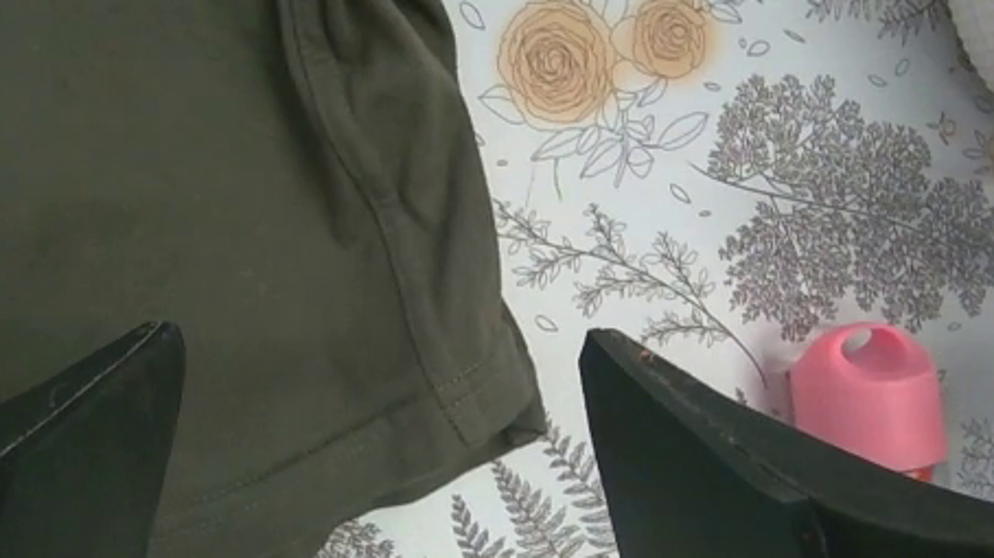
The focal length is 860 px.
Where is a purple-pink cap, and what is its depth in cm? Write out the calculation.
Location: (865, 399)
Endpoints: (792, 407), (940, 392)
Size in the image = √((940 - 792)² + (407 - 392)²) = 149 px
Real size ≈ 4.4 cm
Distance = focal length · real size / size in the image = 860 · 4.4 / 149 = 25.4 cm
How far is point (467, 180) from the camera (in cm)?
22.6
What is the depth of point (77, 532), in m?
0.10
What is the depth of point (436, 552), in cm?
26.1
